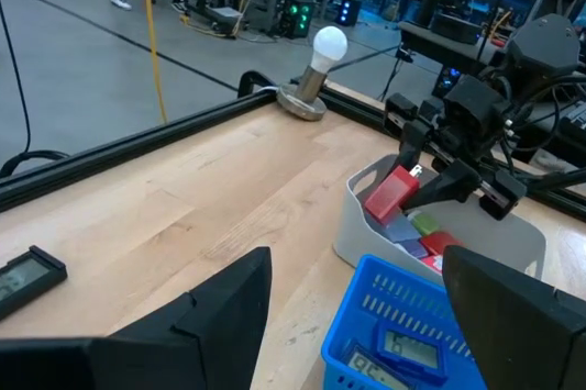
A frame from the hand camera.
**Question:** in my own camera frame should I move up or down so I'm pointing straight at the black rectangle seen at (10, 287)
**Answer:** Down

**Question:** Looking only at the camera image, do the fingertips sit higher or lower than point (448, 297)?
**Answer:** Higher

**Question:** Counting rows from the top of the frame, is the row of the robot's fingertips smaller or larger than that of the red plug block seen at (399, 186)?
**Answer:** Larger

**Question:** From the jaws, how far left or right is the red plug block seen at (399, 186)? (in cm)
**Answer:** 6.8 centimetres right

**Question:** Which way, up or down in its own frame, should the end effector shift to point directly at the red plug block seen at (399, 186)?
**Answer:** Down

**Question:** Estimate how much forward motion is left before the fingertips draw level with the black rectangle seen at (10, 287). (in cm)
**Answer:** Approx. 11.5 centimetres

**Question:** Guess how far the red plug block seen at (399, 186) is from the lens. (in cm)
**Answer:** Approx. 36.6 centimetres

